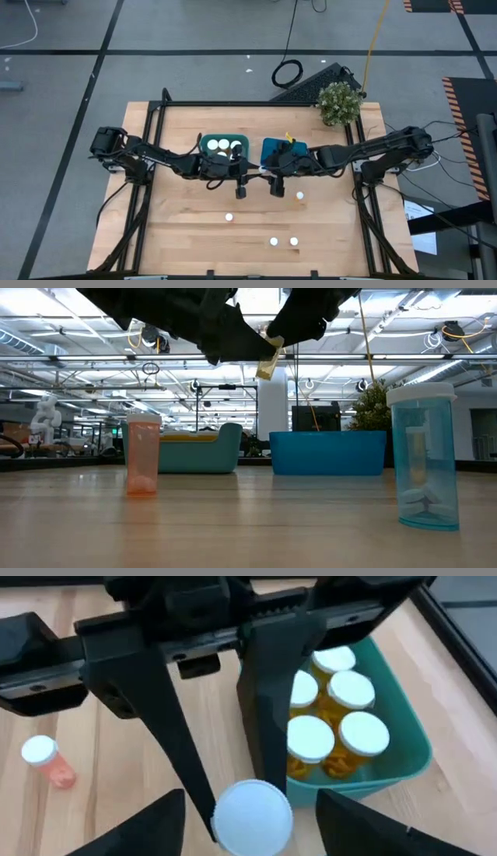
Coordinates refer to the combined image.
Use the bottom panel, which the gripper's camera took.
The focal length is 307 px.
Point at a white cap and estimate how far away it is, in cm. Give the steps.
Position in the image: (252, 820)
Endpoints: (215, 807), (291, 832)
Span in pixels = sqrt((291 - 215)**2 + (832 - 807)**2) = 80 px
Actual span ~ 2.6 cm
Depth = focal length * actual span / span in pixels = 307 * 2.6 / 80 = 10.0 cm
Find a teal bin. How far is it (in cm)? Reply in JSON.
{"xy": [394, 732], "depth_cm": 29.2}
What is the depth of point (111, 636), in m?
0.110
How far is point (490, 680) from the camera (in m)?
0.393
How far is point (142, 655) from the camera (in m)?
0.102
